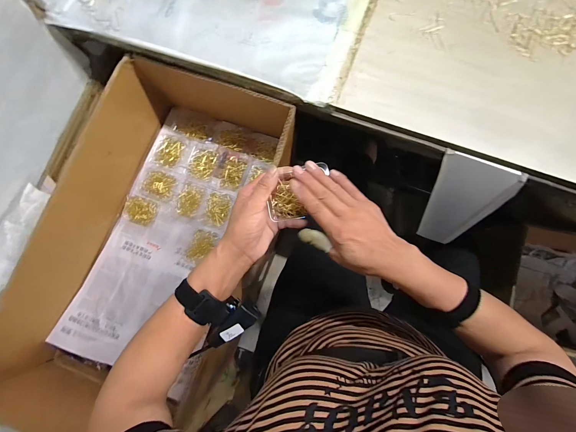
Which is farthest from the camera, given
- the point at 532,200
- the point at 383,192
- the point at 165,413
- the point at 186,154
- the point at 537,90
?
the point at 383,192

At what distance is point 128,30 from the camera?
1.526 ft

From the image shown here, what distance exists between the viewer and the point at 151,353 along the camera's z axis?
11.75 inches

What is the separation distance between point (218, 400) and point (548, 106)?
1.110m

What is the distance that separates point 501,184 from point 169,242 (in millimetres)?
612

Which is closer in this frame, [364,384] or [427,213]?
[364,384]

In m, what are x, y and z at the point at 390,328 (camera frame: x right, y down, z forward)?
(0.175, 0.190, 0.463)

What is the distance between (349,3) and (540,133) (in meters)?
0.364

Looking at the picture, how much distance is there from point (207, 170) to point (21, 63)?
33.5cm

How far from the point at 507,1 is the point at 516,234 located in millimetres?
508

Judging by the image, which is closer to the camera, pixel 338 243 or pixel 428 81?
pixel 338 243

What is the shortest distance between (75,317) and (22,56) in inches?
18.41

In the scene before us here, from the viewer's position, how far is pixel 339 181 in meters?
0.339

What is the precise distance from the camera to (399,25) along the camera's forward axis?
444mm

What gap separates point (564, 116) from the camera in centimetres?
40.5

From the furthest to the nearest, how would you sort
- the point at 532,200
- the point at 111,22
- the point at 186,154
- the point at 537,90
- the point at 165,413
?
the point at 532,200 > the point at 186,154 > the point at 111,22 > the point at 537,90 > the point at 165,413

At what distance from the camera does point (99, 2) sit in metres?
0.475

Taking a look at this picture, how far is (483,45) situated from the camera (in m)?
0.426

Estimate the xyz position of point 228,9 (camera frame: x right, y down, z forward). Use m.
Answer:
(-0.100, -0.346, 0.456)

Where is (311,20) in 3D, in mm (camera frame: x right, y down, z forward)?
(39, -319, 446)

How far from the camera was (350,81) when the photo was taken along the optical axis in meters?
0.433

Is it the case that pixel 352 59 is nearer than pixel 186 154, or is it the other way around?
pixel 352 59

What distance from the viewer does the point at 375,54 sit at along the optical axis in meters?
0.440
